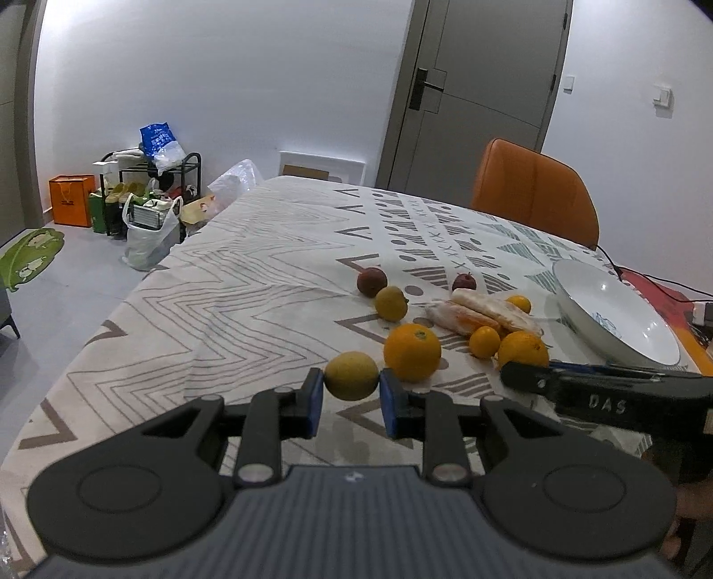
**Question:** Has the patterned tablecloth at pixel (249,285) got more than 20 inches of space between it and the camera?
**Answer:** No.

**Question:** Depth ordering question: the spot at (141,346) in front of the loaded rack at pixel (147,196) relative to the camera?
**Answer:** Yes.

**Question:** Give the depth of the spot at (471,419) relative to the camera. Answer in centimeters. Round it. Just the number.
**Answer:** 9

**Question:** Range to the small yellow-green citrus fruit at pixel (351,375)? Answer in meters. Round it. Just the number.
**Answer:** 0.14

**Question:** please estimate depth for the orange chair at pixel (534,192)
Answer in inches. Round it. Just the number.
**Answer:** 33

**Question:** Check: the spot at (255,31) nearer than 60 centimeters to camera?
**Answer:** No.

